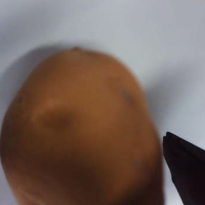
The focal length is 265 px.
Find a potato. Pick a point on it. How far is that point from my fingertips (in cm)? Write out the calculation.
Where the fingertips would meet: at (77, 142), depth ~ 13.3 cm
Potato: at (81, 142), depth ~ 11.1 cm
Forward = object depth - fingertip depth = 11.1 - 13.3 = -2.2 cm
Right of the fingertips ~ 0.2 cm
Down from the fingertips ~ -0.5 cm
Total distance = sqrt(forward**2 + right**2 + down**2) = sqrt((-2.2)**2 + 0.2**2 + (-0.5)**2) = 2.3 cm
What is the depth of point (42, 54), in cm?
16.7
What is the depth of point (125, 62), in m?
0.169
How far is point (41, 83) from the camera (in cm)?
12.7
